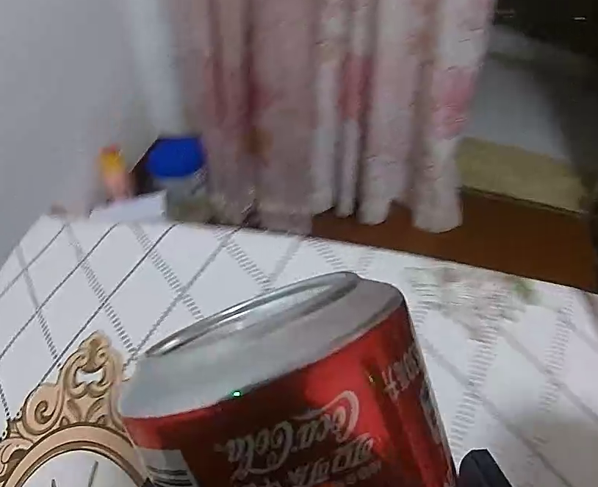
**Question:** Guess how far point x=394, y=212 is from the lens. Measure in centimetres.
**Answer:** 105.6

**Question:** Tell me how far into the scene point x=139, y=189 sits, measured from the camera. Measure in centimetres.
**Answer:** 98.3

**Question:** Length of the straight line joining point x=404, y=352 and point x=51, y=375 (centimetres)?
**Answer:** 30.6

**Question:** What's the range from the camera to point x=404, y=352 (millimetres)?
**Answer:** 77

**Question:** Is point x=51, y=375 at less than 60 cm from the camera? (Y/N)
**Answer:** Y.

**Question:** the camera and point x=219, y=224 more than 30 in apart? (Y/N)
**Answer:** Y.

